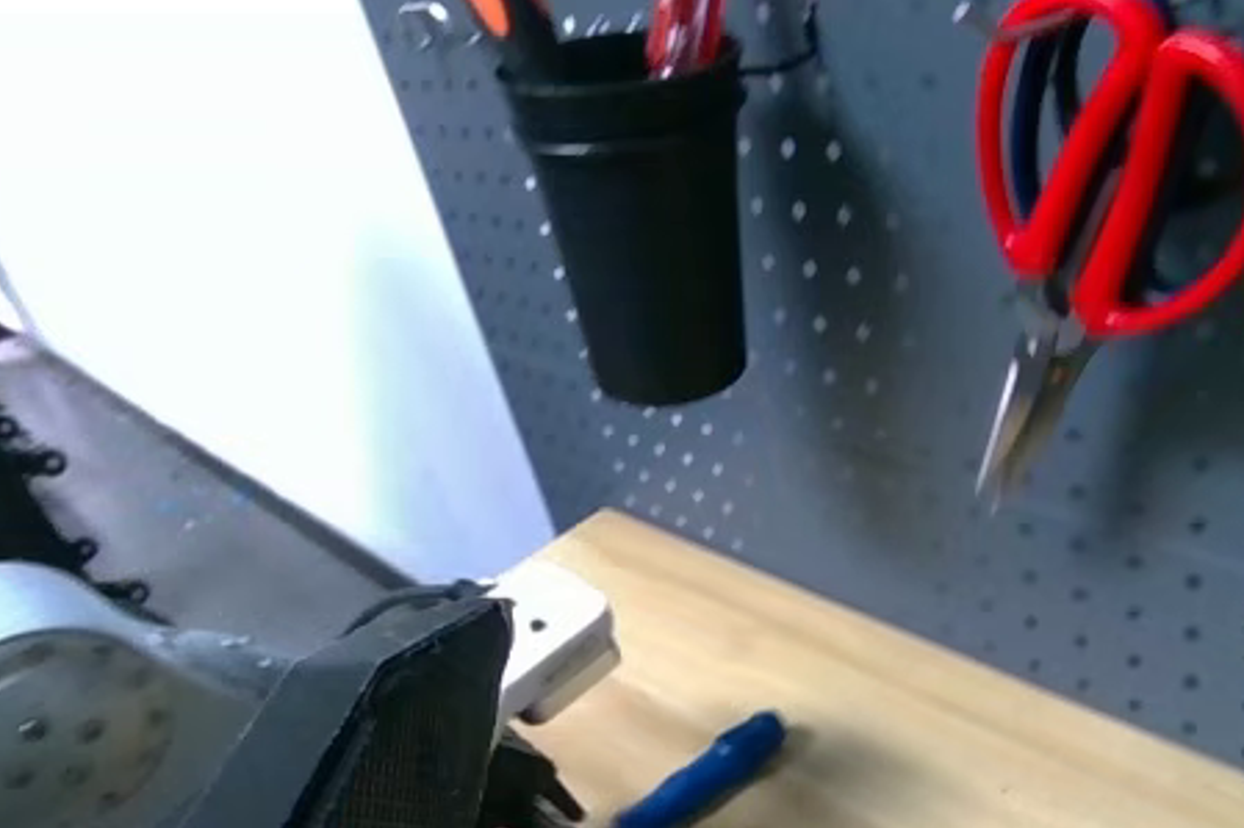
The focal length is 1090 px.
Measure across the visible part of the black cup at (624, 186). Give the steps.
True size ≈ 12.9 cm
Opposite edges: (624, 34), (624, 400)
Size in the image = 400 - 34 = 366 px
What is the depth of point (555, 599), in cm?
38.0
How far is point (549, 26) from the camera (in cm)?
34.8
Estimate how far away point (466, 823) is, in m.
0.091
